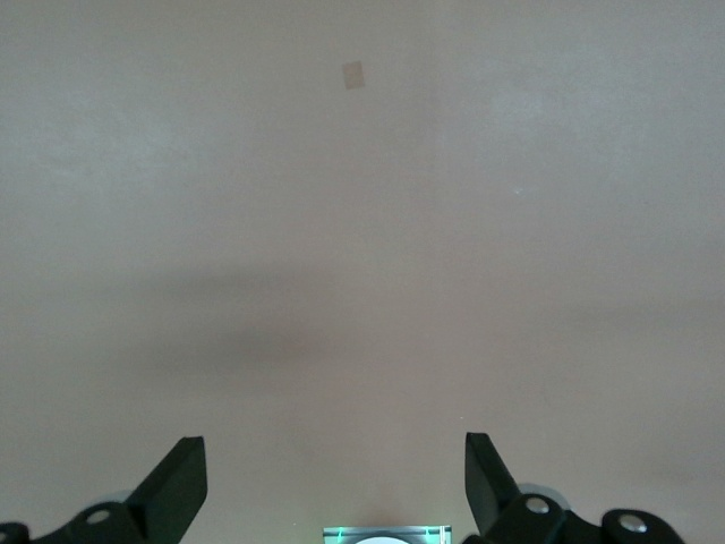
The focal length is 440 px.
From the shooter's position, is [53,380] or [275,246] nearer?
[275,246]

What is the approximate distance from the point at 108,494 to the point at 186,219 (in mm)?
458

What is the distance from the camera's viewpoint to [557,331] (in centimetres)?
59.0

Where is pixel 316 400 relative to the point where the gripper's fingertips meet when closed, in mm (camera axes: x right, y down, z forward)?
(-60, 115, 463)

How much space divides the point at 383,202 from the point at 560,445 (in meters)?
0.432

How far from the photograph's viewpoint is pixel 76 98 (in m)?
0.544

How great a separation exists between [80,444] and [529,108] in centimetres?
78.9

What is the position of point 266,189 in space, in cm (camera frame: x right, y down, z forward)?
(-12.7, -11.1, 56.1)

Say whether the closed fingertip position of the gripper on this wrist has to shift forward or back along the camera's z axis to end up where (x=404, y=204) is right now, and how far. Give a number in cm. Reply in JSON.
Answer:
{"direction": "forward", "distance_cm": 39.5}

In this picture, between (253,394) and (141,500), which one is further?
(253,394)

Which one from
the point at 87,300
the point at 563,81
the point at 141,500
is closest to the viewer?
the point at 141,500

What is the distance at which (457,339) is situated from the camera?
1.963 feet

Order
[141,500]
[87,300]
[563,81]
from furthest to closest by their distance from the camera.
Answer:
[87,300]
[563,81]
[141,500]

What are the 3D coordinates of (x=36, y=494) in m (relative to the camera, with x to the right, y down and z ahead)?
(-0.514, 0.340, 0.682)

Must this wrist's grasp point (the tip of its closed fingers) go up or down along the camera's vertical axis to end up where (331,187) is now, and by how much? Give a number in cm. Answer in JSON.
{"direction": "up", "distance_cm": 17.6}

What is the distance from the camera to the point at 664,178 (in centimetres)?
53.9

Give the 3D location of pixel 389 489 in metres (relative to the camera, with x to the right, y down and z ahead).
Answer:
(0.035, 0.319, 0.657)

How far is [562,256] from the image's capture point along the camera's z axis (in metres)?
0.566

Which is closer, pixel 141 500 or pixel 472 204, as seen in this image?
pixel 141 500

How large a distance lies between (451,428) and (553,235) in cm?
30.4

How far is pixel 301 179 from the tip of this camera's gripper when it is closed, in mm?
440

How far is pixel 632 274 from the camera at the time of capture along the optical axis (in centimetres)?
56.8

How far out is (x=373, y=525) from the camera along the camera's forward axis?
674 mm

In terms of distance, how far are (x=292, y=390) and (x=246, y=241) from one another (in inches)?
8.64

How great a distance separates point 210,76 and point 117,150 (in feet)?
0.506

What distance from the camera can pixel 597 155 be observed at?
0.536 m

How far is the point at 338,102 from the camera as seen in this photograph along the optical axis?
534 millimetres
